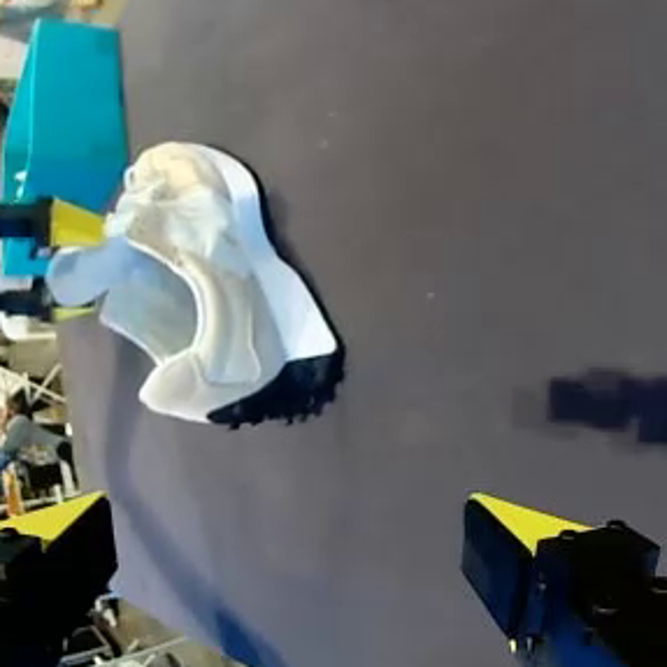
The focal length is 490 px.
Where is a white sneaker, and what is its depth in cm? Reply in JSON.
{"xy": [194, 282], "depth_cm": 31.1}
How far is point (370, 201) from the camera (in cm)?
29.3
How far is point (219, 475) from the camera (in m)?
0.462
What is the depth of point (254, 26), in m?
0.376
